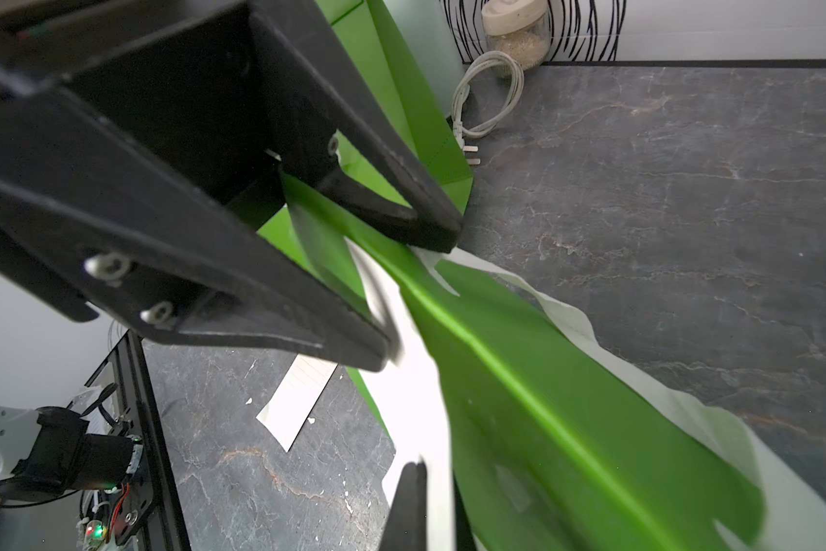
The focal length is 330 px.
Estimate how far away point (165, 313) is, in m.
0.092
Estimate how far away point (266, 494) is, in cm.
35.0
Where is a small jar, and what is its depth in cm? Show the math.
Pixel: (517, 29)
Endpoints: (486, 34), (550, 34)
Size in pixels = 550 - 486 = 64 px
Real size ~ 8.1 cm
Depth = focal length * real size / size in pixels = 330 * 8.1 / 64 = 41.8 cm
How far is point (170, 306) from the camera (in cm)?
9.3
